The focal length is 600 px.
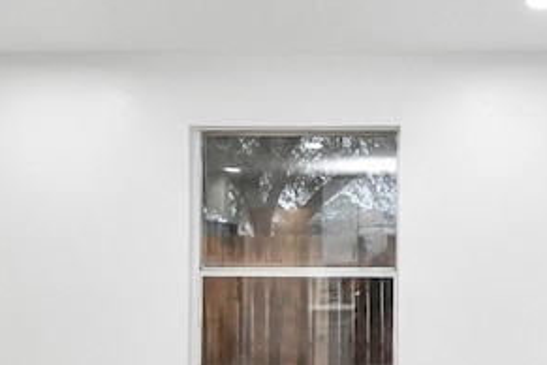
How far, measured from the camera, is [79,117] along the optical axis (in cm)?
300

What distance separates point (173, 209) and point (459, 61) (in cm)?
148

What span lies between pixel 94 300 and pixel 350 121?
1437 millimetres

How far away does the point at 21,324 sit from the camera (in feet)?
9.70

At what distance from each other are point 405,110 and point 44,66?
168 cm

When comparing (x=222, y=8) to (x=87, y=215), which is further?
(x=87, y=215)

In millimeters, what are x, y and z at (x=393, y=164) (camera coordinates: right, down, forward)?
(585, -85, 2858)

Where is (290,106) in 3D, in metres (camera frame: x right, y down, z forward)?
(0.09, -0.35, 2.84)

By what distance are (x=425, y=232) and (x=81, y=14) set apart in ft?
5.43

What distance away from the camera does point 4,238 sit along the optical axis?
3.00 m

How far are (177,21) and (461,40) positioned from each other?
1.16 metres

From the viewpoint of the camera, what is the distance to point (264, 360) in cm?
292

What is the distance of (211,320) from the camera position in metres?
2.96

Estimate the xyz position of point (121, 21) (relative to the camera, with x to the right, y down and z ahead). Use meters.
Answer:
(-0.58, -0.62, 2.56)

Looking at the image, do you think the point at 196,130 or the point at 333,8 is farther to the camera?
the point at 196,130

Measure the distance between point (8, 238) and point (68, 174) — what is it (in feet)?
1.33

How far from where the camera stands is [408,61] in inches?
108

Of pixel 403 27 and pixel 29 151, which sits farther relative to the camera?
pixel 29 151

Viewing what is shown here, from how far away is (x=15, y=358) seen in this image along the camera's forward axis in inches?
116

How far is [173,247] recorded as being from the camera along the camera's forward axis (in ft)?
9.42

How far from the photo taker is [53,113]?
301cm
